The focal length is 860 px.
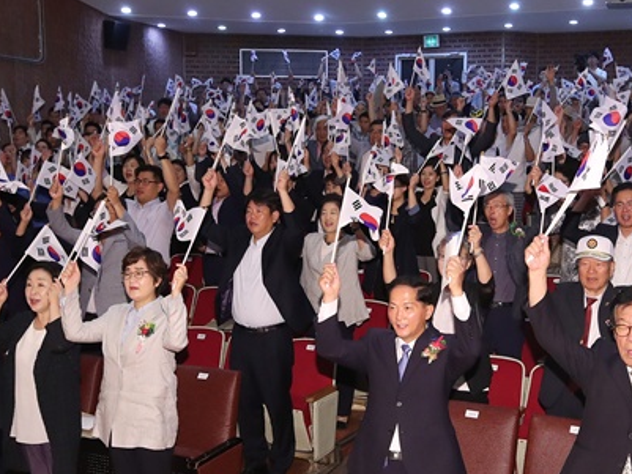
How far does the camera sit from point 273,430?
16.3ft

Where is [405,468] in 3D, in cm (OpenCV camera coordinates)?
(35, 91, 333)

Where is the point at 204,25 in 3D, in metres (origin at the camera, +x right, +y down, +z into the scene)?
(-2.25, -4.24, 17.52)

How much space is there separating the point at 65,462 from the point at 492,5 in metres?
11.7

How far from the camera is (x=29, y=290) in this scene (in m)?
4.21

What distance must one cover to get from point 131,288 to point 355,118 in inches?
306

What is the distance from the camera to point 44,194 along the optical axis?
845 cm

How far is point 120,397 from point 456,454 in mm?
1589

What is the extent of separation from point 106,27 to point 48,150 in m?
7.57

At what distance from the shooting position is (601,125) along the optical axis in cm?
484

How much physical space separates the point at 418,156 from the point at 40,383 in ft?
21.8

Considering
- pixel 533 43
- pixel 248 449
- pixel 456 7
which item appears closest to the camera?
pixel 248 449

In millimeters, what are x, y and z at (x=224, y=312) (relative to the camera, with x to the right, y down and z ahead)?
(-554, 460, 5230)

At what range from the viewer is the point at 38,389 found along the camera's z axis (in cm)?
418

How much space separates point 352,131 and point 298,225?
560 cm

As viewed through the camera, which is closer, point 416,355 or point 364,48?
point 416,355

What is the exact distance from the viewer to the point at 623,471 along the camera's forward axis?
2.95 meters

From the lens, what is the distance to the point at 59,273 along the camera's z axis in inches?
179

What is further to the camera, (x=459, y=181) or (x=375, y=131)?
(x=375, y=131)

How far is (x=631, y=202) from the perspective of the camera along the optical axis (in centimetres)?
488

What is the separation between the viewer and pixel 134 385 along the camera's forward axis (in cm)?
397

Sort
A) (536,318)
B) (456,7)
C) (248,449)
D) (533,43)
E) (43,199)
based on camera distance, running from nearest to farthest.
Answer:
(536,318), (248,449), (43,199), (456,7), (533,43)

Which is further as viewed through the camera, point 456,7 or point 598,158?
point 456,7
